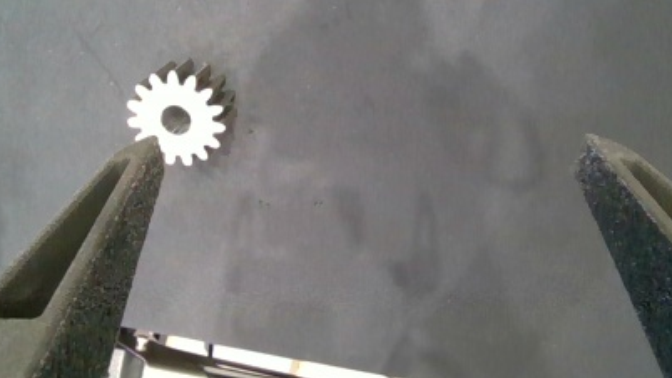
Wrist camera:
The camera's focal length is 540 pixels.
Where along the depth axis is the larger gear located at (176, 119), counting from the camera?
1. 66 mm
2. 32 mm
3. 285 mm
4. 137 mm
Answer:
3.
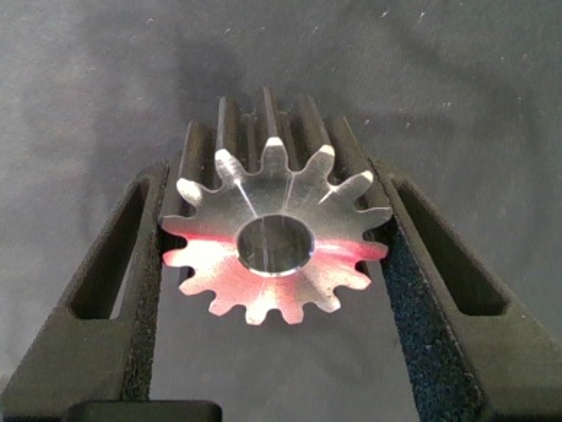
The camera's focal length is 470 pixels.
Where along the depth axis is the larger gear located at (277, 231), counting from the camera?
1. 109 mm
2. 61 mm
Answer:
1.
